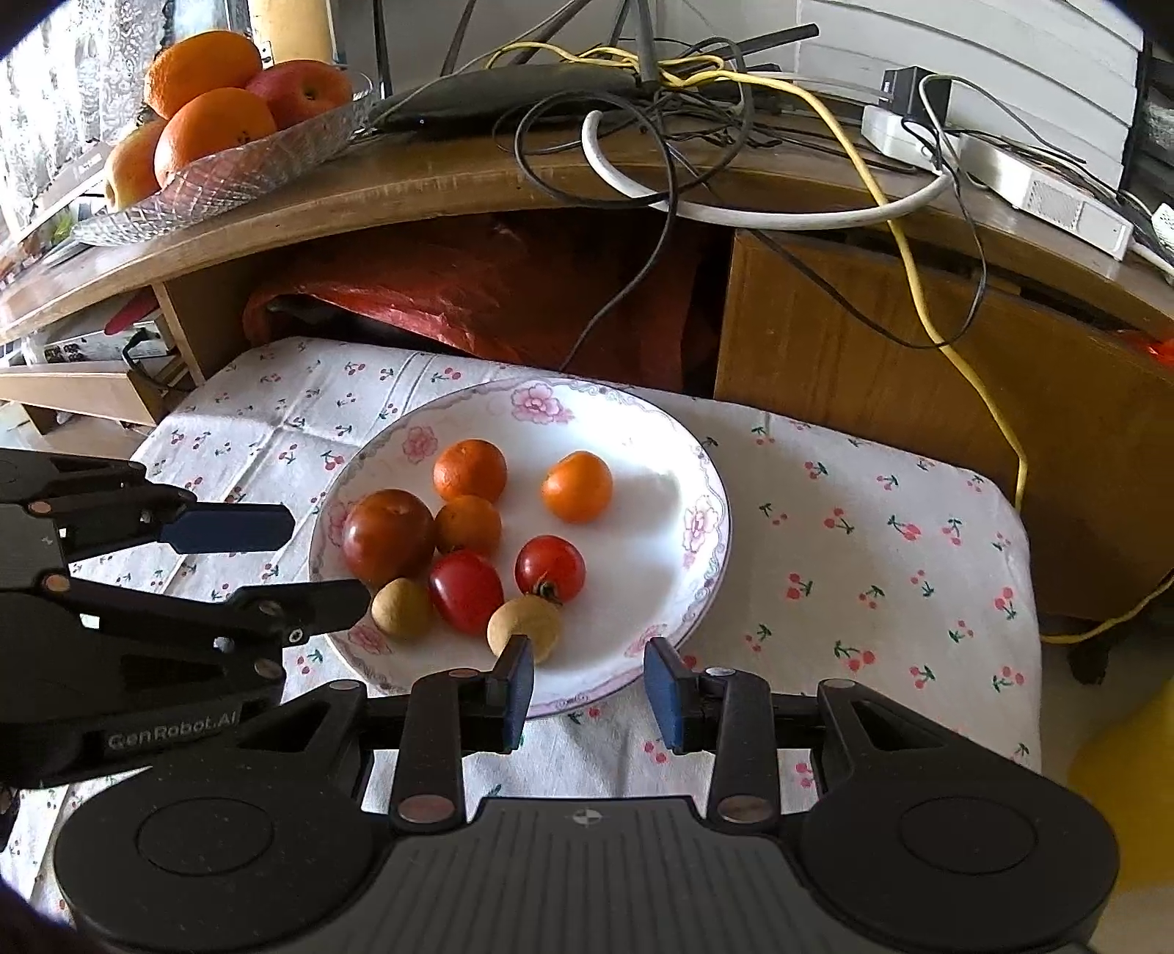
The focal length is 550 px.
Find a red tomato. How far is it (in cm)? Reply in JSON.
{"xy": [552, 571], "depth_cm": 21.3}
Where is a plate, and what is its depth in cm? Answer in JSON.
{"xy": [658, 548], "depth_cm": 23.9}
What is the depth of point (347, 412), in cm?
32.5
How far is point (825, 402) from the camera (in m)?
0.279
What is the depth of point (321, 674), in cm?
21.7
